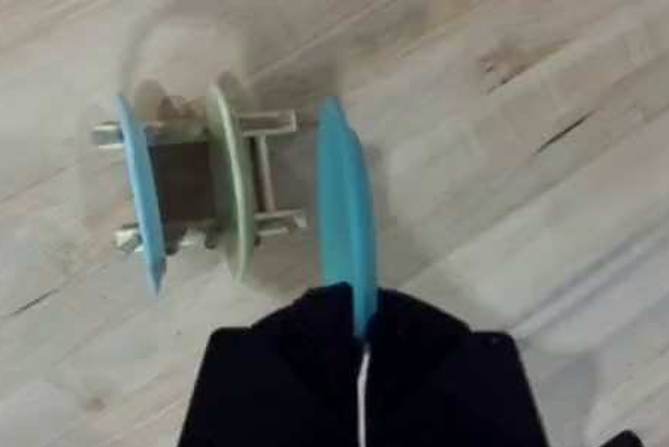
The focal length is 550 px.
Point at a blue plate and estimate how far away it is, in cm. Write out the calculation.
Location: (141, 189)
Edge pixels: (127, 100), (161, 284)
Apparent size = √((161 - 127)² + (284 - 100)²) = 187 px
Physical size ≈ 9.7 cm
Distance from the camera = focal length · physical size / apparent size = 550 · 9.7 / 187 = 28.5 cm
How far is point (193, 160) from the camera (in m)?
0.373
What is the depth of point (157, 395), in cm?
40.4
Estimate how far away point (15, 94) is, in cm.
34.3
